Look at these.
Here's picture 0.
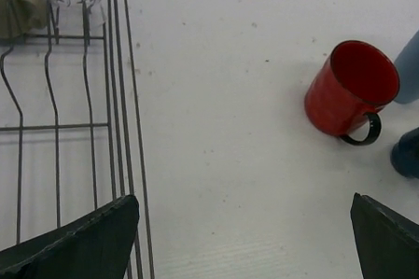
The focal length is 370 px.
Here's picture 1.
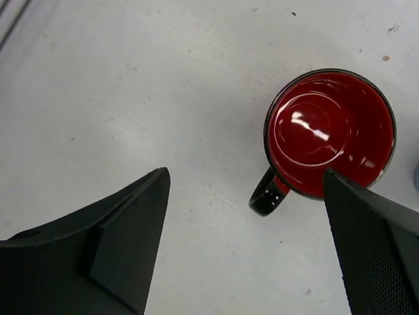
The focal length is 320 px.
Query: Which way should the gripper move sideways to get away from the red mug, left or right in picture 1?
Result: left
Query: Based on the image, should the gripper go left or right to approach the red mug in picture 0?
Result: right
